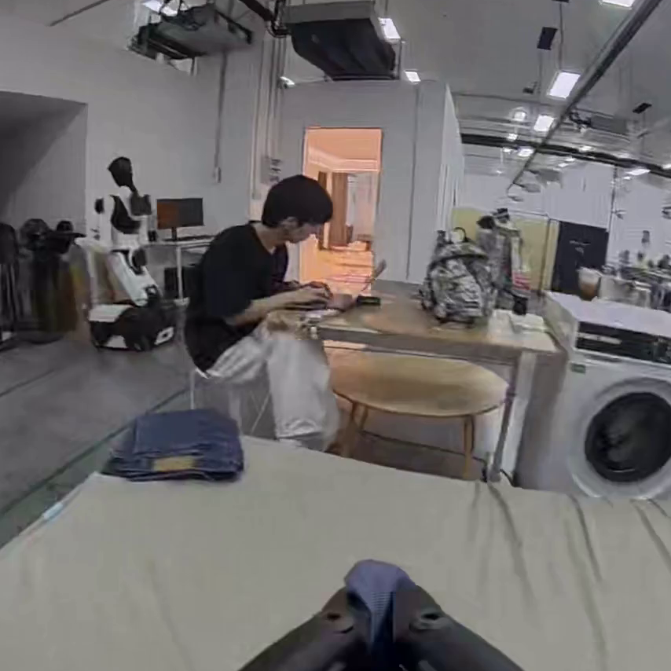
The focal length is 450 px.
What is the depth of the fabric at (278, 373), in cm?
163.8
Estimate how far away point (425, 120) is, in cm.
534.4
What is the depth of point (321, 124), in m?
5.621
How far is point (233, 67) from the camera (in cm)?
480.2
